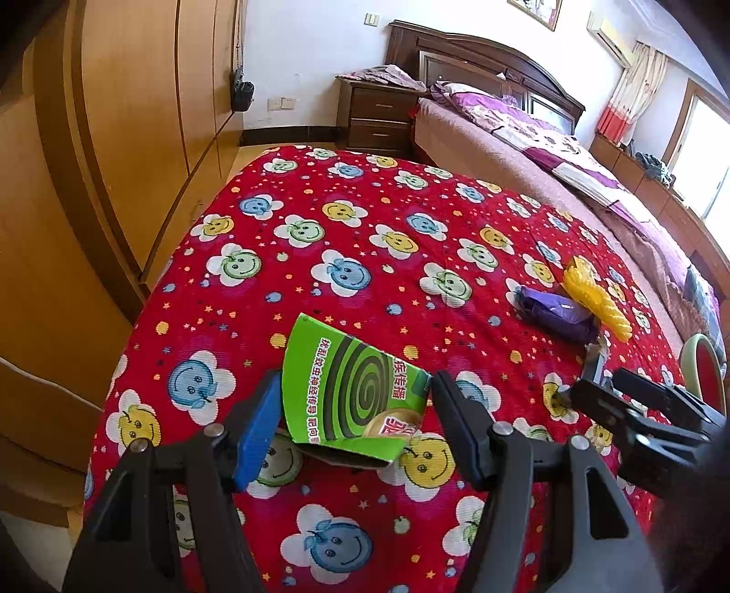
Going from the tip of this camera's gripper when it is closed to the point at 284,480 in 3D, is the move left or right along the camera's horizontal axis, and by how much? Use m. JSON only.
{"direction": "left", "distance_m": 0.034}

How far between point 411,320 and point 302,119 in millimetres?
1893

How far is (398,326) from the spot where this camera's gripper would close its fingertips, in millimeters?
46

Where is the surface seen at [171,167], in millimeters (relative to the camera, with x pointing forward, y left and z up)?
(500, 454, 322)

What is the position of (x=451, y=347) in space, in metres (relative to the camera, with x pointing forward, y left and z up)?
(0.161, -0.054, -0.027)

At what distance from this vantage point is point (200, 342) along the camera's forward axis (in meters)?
0.14

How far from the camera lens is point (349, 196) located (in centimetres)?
25.1

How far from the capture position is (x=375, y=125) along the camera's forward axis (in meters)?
1.40

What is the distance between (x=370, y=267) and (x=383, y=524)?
6.21 inches

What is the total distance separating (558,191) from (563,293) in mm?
831

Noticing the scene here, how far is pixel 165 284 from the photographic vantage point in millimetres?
155

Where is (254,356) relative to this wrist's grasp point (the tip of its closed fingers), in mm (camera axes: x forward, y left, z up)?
(9, 56, 6)

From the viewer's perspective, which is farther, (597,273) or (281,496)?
(597,273)

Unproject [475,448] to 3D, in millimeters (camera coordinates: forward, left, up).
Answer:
(69, -33, -43)

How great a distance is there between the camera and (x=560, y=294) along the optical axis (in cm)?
20.9

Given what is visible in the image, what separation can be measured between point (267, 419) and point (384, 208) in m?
0.21

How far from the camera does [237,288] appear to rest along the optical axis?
165mm

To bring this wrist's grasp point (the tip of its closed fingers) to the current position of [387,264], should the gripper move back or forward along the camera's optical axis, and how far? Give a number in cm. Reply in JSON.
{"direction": "forward", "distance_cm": 6.8}

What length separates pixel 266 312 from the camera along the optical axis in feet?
0.52

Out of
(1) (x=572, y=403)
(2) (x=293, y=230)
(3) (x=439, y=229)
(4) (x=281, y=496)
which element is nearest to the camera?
(4) (x=281, y=496)

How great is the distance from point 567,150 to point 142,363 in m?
2.11

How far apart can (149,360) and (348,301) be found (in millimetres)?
126

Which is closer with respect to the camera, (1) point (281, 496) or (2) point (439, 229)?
(1) point (281, 496)

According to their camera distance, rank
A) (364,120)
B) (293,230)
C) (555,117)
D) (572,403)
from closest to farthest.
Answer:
(572,403) → (293,230) → (364,120) → (555,117)

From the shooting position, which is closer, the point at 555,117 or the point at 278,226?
the point at 278,226

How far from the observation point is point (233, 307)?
0.511 ft

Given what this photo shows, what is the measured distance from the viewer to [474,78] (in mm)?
1378
